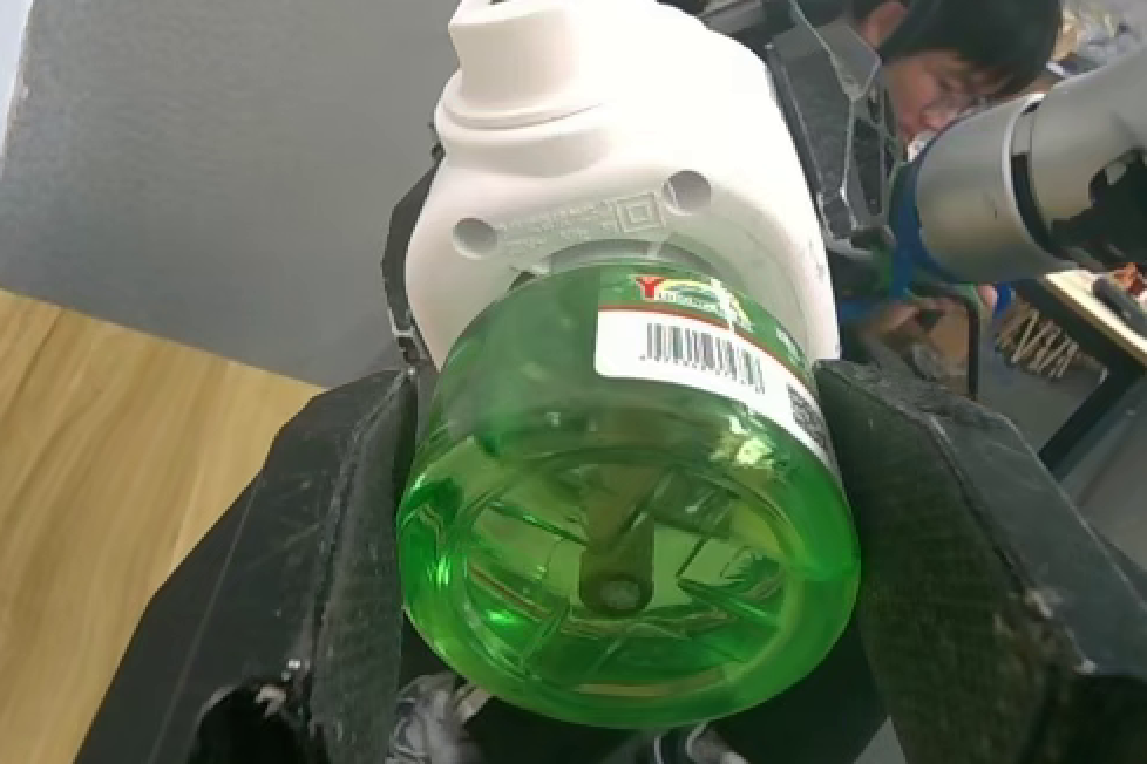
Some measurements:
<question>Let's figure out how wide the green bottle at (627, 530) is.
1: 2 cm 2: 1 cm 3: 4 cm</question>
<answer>3</answer>
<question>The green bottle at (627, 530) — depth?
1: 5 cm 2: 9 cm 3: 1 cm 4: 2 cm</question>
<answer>2</answer>
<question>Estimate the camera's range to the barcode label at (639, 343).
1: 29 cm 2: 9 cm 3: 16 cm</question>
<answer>2</answer>
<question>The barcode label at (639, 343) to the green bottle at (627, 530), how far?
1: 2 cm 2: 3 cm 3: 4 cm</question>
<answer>1</answer>
